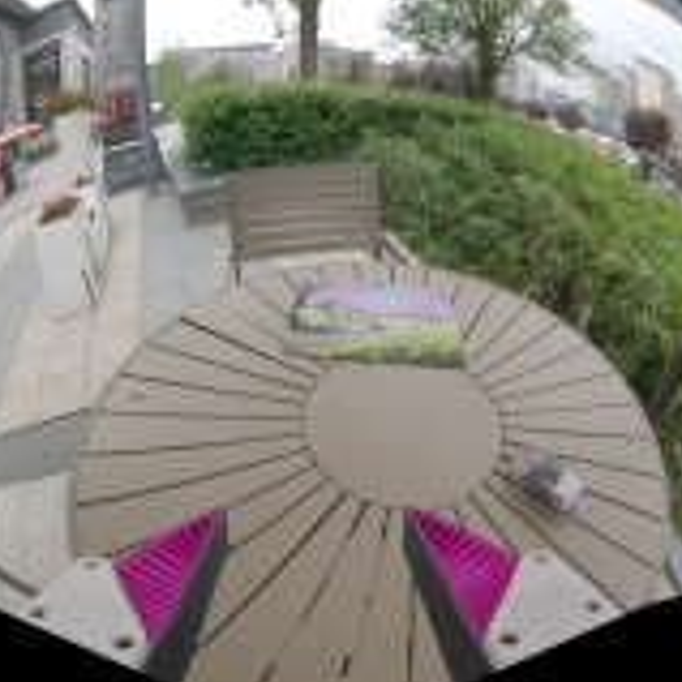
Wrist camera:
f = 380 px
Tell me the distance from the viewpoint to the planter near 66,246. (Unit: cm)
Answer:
185.4 cm
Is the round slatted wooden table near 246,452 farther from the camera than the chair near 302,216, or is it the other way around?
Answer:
the chair
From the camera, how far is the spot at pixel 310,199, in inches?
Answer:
45.8 in
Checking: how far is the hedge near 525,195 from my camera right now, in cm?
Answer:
191.5 cm
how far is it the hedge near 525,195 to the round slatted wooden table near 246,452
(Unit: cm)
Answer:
217.5 cm
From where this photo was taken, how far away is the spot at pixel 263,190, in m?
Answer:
1.120 m
